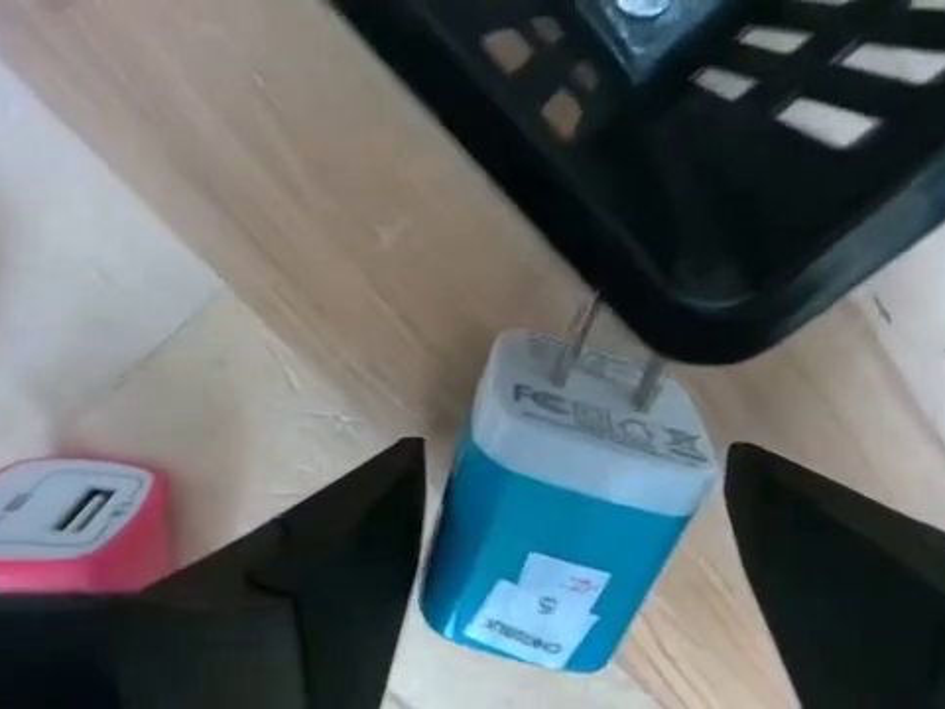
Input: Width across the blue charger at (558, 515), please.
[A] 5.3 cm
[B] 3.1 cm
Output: B
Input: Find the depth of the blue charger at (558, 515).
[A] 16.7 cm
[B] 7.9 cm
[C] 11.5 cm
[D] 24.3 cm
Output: B
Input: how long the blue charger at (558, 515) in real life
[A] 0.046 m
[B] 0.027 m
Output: A
